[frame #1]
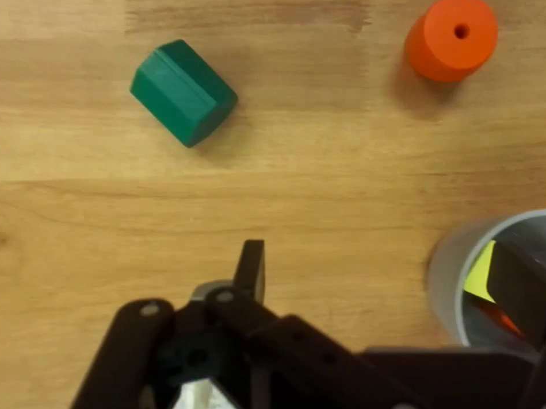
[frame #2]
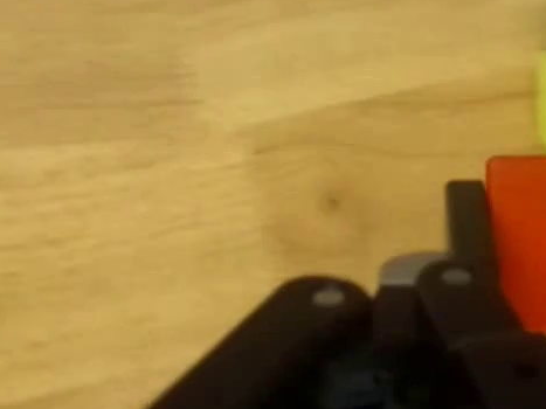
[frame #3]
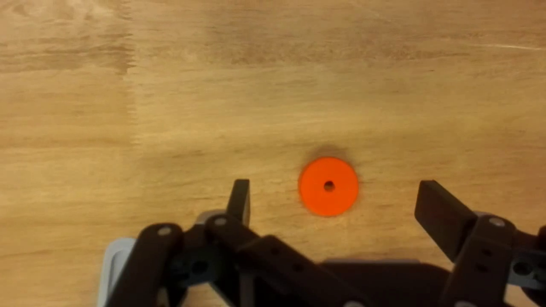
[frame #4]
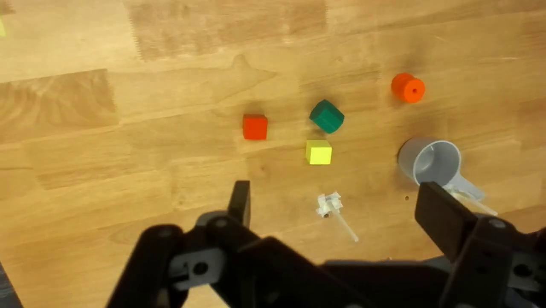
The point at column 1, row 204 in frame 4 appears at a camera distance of 0.449 metres.
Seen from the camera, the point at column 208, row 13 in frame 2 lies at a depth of 0.290 metres.
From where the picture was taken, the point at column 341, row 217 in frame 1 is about 0.241 metres away.
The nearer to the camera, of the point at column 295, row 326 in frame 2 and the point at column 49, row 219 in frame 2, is the point at column 295, row 326 in frame 2.
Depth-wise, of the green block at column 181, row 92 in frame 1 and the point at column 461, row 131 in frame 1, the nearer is the green block at column 181, row 92 in frame 1.
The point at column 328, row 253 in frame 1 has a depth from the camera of 0.241 metres.
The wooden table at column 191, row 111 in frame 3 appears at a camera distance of 0.198 metres.
